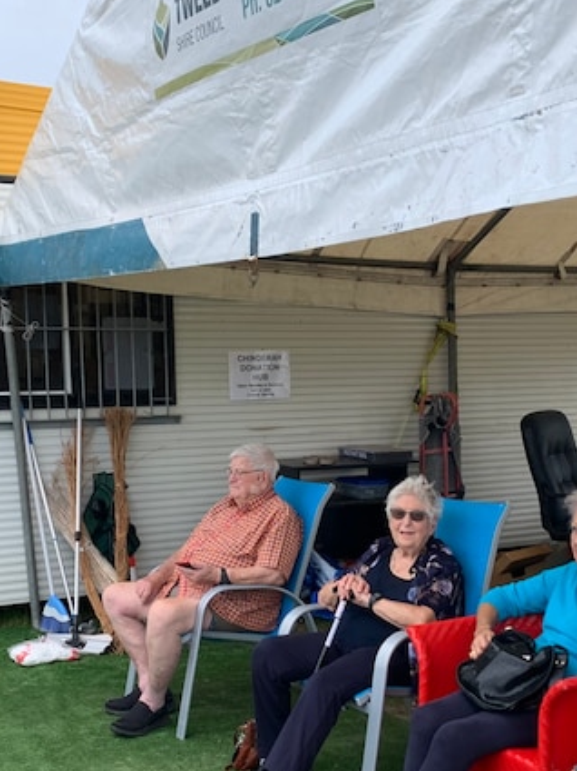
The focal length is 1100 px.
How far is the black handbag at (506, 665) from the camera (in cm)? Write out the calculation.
Opposite edges: (457, 669), (566, 669)
Real size ≈ 27.4 cm
Size in pixels = 566 - 457 = 109 px
Depth = focal length * real size / size in pixels = 1100 * 27.4 / 109 = 276.5 cm
